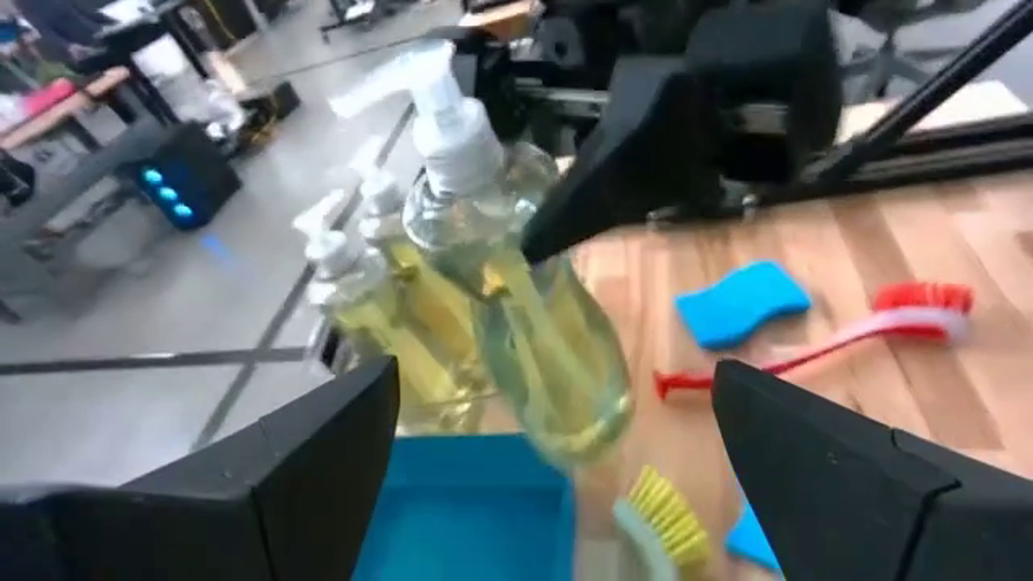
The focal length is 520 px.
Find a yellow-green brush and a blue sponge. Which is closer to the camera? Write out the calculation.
Yellow-green brush: at (657, 522), depth ≈ 37.4 cm
Blue sponge: at (759, 292), depth ≈ 52.4 cm
Compare the depths: 37.4 < 52.4
Answer: yellow-green brush
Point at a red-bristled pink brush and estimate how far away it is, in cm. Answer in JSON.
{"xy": [920, 309], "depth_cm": 43.7}
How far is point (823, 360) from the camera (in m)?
0.461
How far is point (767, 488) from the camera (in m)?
0.088
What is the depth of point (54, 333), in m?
2.644
